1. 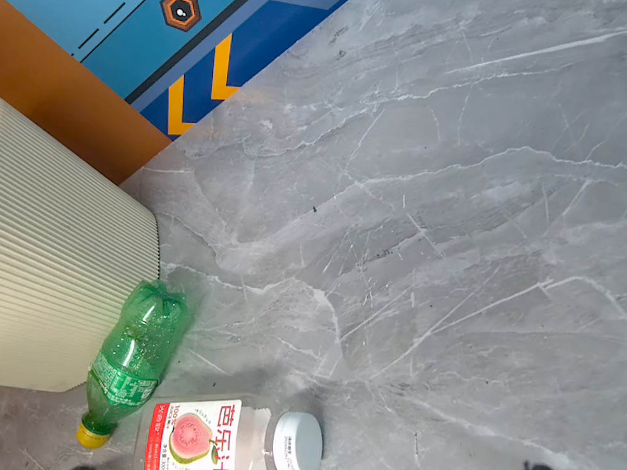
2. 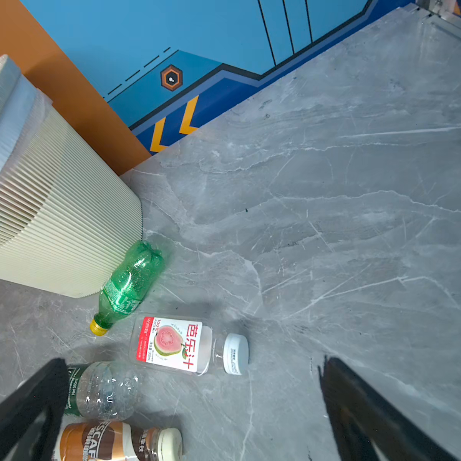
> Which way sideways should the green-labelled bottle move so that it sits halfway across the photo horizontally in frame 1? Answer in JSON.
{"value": "right"}
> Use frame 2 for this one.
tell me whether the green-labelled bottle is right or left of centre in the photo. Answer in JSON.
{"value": "left"}
